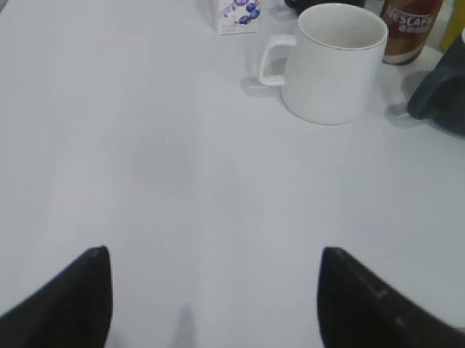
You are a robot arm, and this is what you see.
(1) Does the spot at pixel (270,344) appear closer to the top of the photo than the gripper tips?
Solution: No.
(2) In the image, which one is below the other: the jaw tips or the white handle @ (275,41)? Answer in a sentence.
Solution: In the image, the jaw tips are below the white handle @ (275,41).
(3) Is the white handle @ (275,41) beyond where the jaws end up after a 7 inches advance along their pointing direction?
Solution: Yes
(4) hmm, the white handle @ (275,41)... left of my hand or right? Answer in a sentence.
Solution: Relative to the gripper, the white handle @ (275,41) is on the right.
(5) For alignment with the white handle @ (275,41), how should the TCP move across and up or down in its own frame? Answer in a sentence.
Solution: Aligning the claw with the white handle @ (275,41) in the gripper's frame takes 2.5 inches right and 1.5 inches up.
